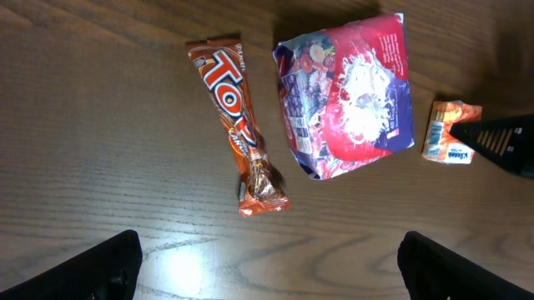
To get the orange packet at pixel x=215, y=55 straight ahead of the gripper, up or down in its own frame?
up
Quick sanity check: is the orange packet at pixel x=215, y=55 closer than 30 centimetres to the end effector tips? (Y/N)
Y
